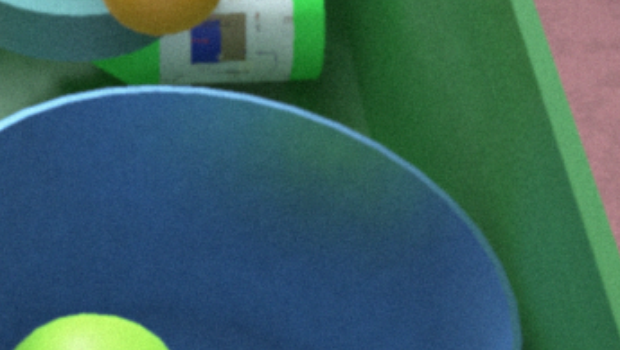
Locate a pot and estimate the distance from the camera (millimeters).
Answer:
(189, 241), 652 millimeters

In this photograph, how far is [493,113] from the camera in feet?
1.933

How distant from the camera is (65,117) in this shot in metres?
0.593

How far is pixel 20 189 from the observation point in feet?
1.965

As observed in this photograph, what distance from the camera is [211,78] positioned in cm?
82.4

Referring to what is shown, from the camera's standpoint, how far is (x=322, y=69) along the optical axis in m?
0.861

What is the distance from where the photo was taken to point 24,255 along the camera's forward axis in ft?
2.042

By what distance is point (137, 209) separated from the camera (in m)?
0.638
